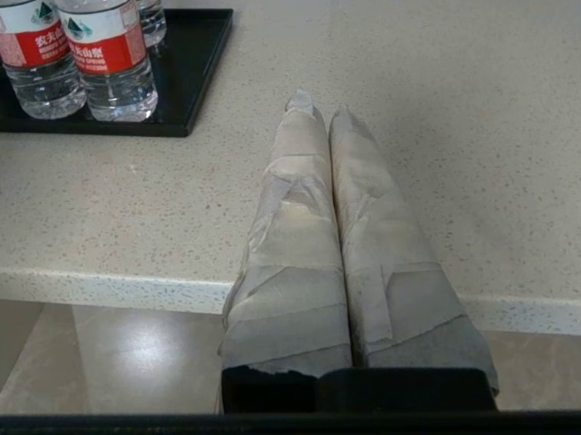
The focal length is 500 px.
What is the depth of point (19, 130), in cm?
46.4
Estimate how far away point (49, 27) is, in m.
0.431
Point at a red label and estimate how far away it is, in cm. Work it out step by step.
Location: (108, 55)
Edge pixels: (74, 61), (143, 44)
Size in pixels = √((143 − 74)² + (61 − 44)²) = 71 px
Actual size ≈ 6.0 cm
Depth = focal length × actual size ÷ size in pixels = 500 × 6.0 ÷ 71 = 42.3 cm
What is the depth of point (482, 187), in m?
0.381
